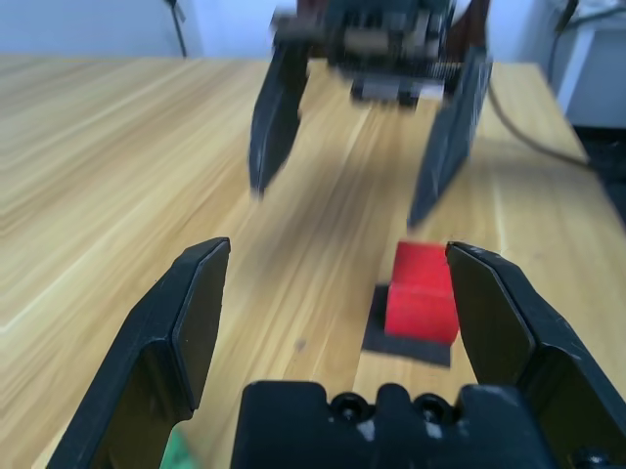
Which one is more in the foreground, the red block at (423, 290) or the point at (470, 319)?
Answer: The nearer one is the point at (470, 319).
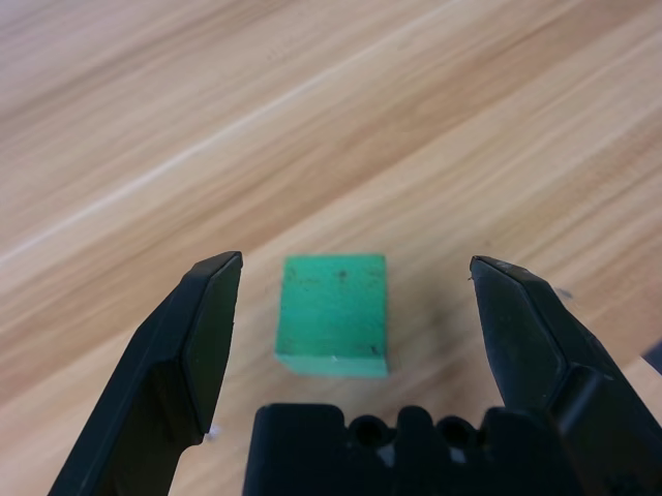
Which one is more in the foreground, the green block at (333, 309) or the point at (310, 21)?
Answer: The nearer one is the green block at (333, 309).
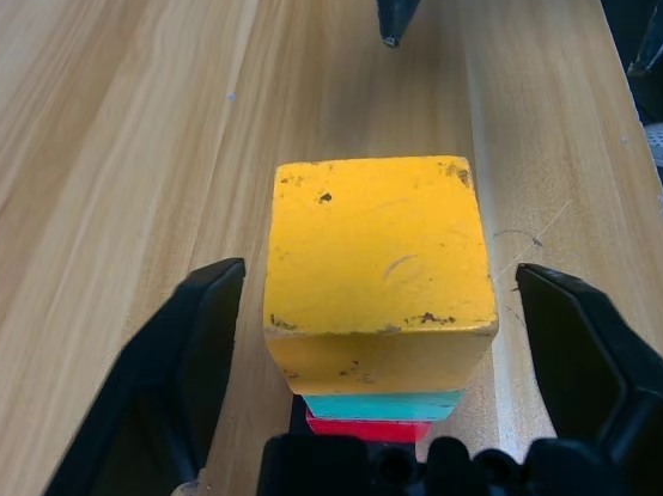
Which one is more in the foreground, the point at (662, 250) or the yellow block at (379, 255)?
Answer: The nearer one is the yellow block at (379, 255).
